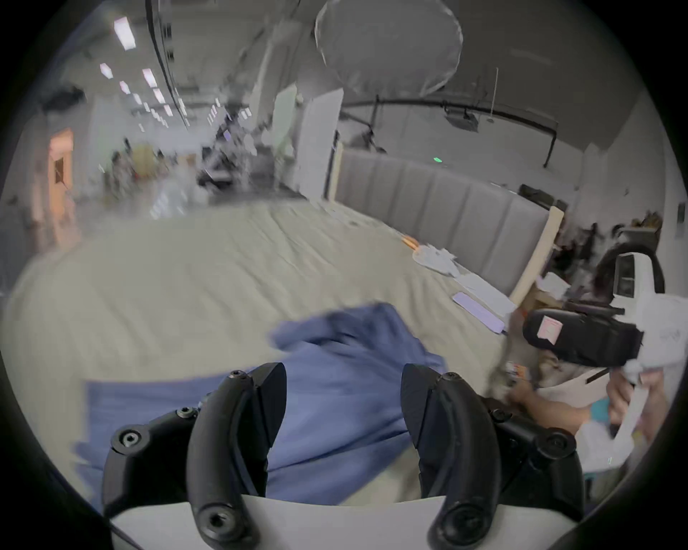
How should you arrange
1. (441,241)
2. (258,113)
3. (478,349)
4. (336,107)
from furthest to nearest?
(258,113) > (336,107) > (441,241) > (478,349)

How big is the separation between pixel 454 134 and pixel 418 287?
6.741 metres

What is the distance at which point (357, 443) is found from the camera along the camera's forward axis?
0.184 meters

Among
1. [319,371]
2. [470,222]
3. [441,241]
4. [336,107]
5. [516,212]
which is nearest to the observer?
[319,371]

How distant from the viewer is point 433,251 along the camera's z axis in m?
0.728

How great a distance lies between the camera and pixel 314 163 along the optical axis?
2.846m

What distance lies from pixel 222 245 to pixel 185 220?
328 millimetres

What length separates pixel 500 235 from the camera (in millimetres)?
602

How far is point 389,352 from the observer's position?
309 mm

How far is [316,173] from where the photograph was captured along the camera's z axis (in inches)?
111.11

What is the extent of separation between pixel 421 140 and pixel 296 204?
6.410m

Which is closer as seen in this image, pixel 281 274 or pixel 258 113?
pixel 281 274

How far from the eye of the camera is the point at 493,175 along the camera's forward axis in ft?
14.008

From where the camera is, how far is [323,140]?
2536 millimetres

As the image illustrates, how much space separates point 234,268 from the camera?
17.54 inches

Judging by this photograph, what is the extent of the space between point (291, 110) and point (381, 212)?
3.589 metres

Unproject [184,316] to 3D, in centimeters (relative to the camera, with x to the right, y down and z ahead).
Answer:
(-28.7, 7.3, 28.9)

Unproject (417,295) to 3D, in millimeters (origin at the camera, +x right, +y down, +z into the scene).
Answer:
(189, 51, 504)

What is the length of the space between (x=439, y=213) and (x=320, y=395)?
801 mm

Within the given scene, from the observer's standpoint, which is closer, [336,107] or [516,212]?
[516,212]

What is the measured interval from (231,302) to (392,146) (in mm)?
7005

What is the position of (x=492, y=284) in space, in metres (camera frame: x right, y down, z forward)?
(0.575, 0.033, 0.658)

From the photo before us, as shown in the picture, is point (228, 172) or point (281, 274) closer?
point (281, 274)
